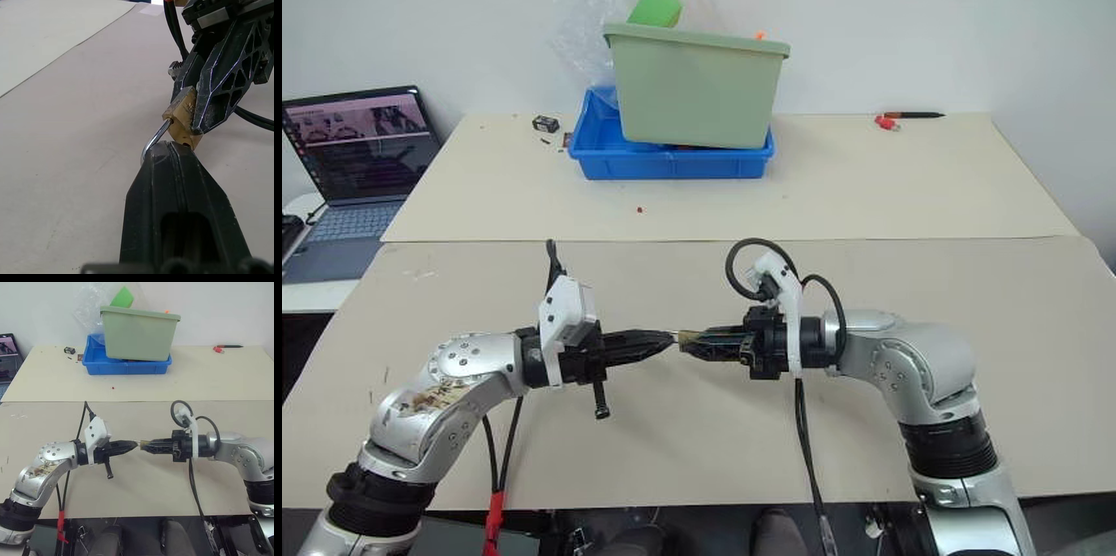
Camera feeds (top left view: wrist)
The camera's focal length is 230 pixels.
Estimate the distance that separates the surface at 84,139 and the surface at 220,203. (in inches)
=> Roughly 7.2 in.
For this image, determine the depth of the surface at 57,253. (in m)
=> Roughly 0.148 m.
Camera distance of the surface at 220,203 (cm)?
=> Roughly 6.1 cm.
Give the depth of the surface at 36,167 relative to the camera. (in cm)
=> Roughly 20.2 cm.
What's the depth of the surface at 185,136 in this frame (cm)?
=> Roughly 10.8 cm.
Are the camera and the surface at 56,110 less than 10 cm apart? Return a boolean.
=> False
